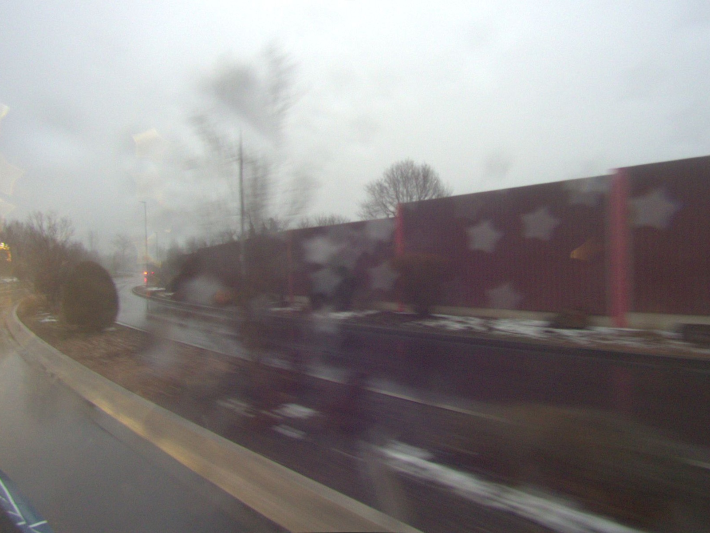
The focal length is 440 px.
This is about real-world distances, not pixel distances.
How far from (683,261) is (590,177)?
244 centimetres

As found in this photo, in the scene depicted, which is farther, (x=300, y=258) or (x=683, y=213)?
(x=683, y=213)

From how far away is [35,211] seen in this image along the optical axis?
625 inches

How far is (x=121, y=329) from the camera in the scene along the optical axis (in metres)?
11.2

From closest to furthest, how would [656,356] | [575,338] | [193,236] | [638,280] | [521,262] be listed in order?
[193,236] → [656,356] → [575,338] → [638,280] → [521,262]

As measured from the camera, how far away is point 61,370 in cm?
1604

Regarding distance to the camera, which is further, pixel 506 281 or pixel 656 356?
pixel 506 281

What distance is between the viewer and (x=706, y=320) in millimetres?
8566

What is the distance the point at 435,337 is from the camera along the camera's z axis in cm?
954

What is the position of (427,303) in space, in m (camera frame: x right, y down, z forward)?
(1.88, 0.92, 11.34)

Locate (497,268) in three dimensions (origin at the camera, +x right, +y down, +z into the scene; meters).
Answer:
(3.65, 0.06, 11.34)

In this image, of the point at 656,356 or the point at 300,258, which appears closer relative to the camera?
the point at 300,258

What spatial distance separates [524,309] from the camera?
10.9m

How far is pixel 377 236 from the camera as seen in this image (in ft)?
46.5

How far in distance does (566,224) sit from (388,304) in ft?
19.0

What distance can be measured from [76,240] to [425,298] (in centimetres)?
1324

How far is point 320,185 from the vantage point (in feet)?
16.1

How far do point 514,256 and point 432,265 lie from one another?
2.06 meters

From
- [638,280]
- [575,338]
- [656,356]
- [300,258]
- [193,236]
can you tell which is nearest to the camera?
[193,236]

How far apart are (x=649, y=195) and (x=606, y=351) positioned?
370cm

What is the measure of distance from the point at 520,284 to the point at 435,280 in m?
2.06

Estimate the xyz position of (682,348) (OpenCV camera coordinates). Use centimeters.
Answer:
(522, 126, 708)

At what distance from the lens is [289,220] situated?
5.06 metres
